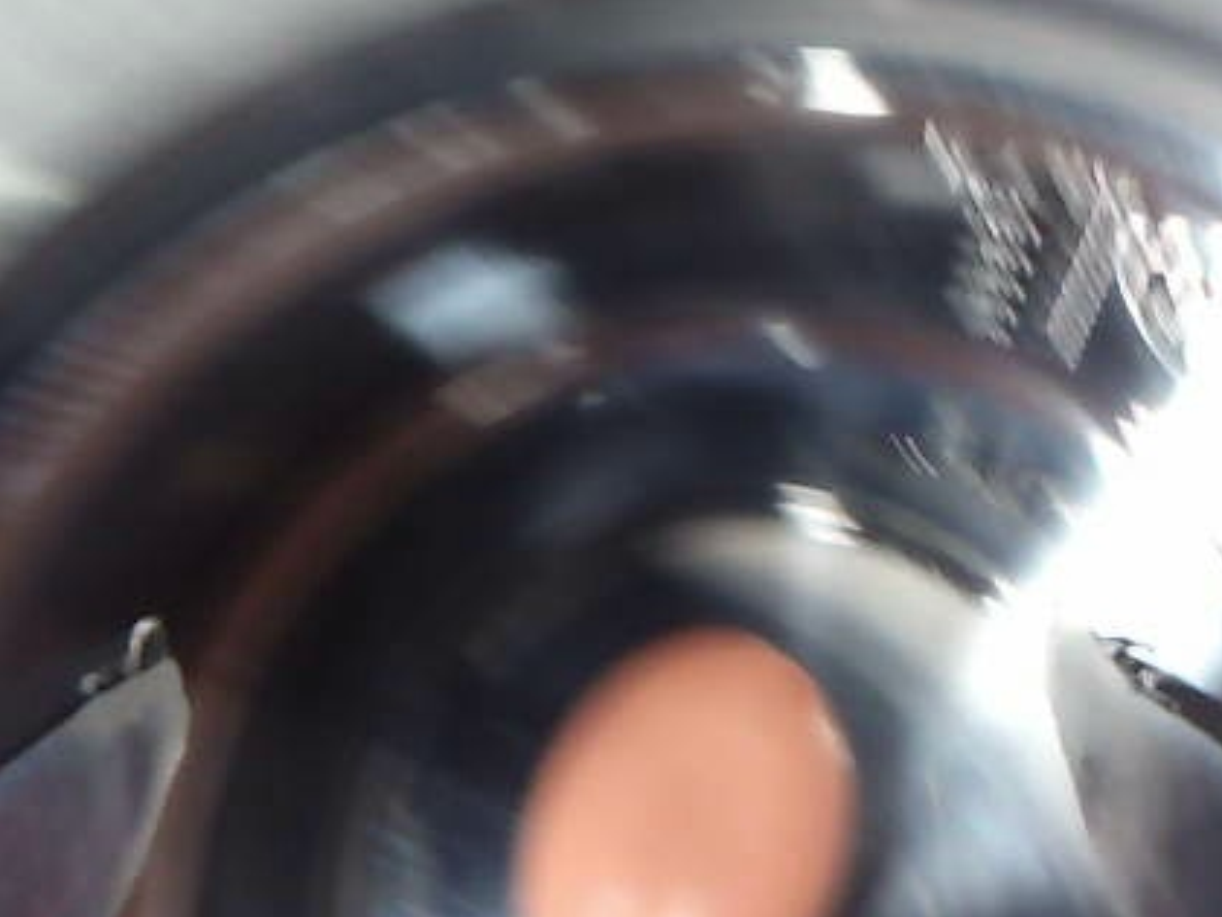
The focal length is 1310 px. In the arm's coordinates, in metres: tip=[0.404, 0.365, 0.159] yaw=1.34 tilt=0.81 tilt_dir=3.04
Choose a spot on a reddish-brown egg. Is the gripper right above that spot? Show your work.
Reddish-brown egg: at (688, 819)
Going straight down, the gripper lands at: (663, 743)
Gap right in the image ≈ 0.003 m
Gap up in the image ≈ -0.010 m
Image right, in the arm's axes = (cos(yaw), sin(yaw)) = (cos(1.34), sin(1.34)) = (0.229, 0.973)
Image up, in the arm's axes = (-sin(yaw), cos(yaw)) = (-0.973, 0.229)
Move = gap right × image right + gap up × image up = 0.003 × (0.229, 0.973) + (-0.010) × (-0.973, 0.229) = (0.010, 0.001) m
New position = tip + move = (0.404, 0.365) + (0.010, 0.001) = (0.414, 0.366) m
Length of the move = √(0.010² + 0.001²) = 0.010 m
Lined up (within 0.02 m)? 0.010 < 0.02, so yes
